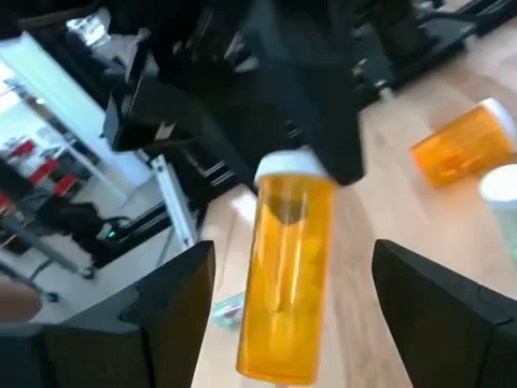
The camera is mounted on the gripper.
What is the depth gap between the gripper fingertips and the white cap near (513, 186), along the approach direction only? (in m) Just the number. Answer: 0.067
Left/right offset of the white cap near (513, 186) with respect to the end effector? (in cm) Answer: 11.3 right
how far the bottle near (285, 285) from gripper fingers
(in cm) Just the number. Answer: 1.6
